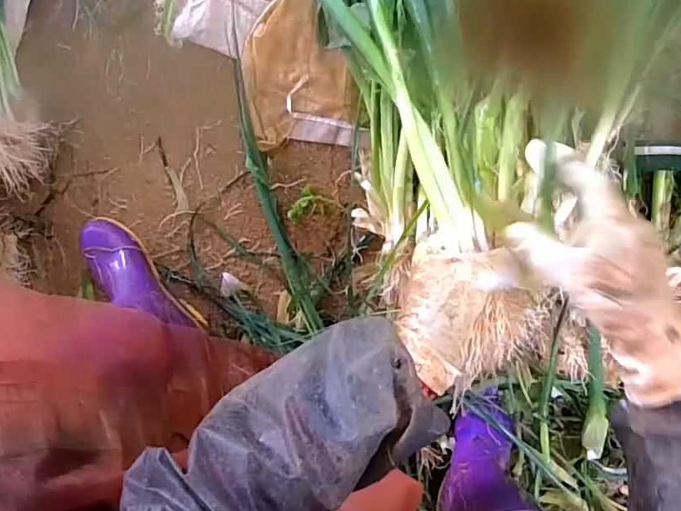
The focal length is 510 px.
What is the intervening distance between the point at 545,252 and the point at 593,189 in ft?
0.17

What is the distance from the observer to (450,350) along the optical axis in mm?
333

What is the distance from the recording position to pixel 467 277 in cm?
33.8

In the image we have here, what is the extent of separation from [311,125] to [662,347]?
1.581 feet

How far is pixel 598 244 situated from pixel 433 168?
0.459ft

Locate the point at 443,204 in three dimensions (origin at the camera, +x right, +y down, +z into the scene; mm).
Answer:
(74, -37, 365)

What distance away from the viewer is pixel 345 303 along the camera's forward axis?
0.62 metres

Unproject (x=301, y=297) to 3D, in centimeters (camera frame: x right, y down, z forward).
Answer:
(-5.0, 5.2, 64.2)

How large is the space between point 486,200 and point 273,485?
25.3 centimetres

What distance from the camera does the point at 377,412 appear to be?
1.028 ft

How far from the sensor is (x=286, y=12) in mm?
589

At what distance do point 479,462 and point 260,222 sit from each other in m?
0.39

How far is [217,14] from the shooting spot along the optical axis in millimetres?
614

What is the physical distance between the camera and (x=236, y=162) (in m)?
0.65

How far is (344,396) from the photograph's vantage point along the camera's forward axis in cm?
31.8

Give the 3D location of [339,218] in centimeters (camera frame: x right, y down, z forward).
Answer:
(-0.2, -4.5, 64.0)

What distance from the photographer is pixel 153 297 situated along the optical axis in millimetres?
621

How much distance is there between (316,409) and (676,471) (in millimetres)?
245
